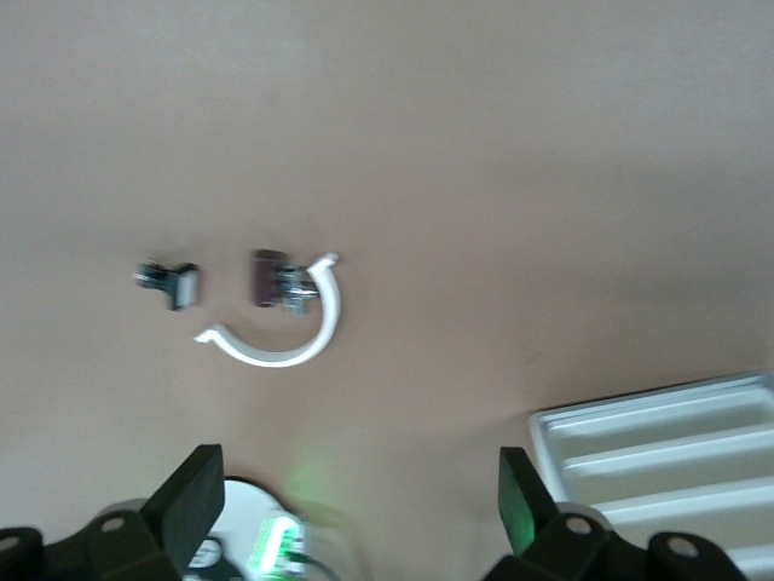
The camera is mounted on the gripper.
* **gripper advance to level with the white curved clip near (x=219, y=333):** 39.9 cm
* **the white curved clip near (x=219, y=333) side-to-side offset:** left 19.7 cm
